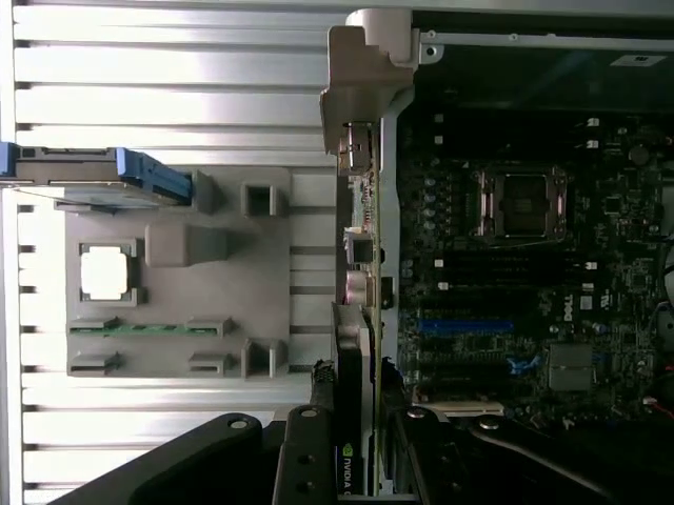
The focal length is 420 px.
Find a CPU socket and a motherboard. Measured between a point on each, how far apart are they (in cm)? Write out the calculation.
CPU socket: at (522, 199), depth ≈ 39.8 cm
Motherboard: at (534, 241), depth ≈ 40.0 cm
Difference across the image ≈ 4.2 cm
Depth difference = 40.0 − 39.8 = 0.2 cm
Total distance = √(difference across the image² + depth difference²) = √(4.2² + 0.2²) = 4.2 cm
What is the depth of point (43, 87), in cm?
40.4
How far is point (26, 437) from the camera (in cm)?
41.4
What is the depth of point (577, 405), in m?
0.411
